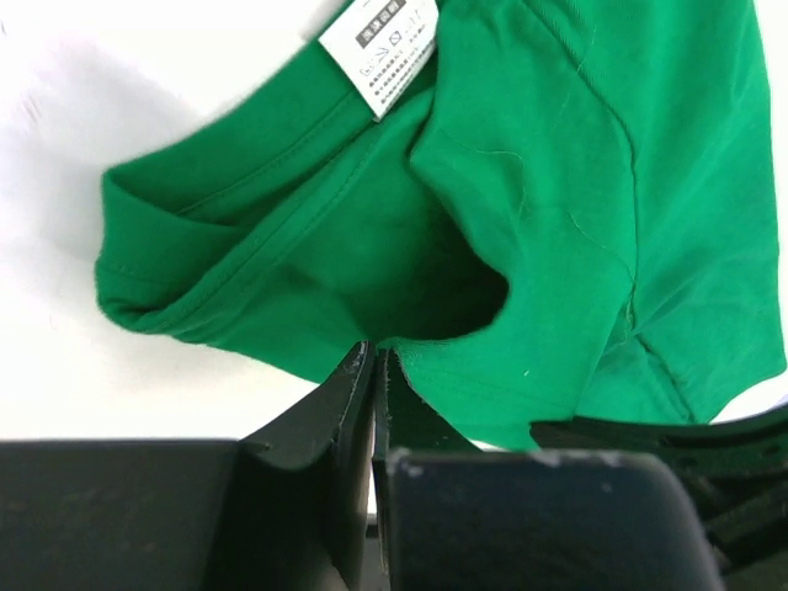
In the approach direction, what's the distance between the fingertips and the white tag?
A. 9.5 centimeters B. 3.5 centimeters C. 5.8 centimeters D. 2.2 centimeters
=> C
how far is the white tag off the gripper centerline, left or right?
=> right 0.1 centimeters
